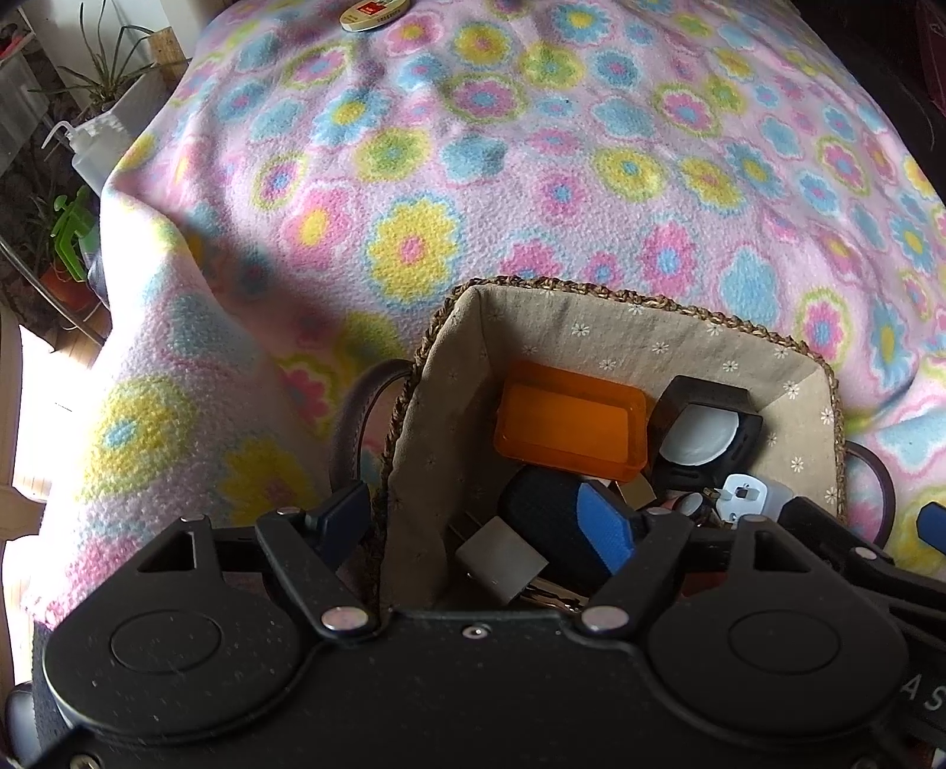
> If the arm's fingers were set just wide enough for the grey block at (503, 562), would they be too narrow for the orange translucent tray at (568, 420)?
yes
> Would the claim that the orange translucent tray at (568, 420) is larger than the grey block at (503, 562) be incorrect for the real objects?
no
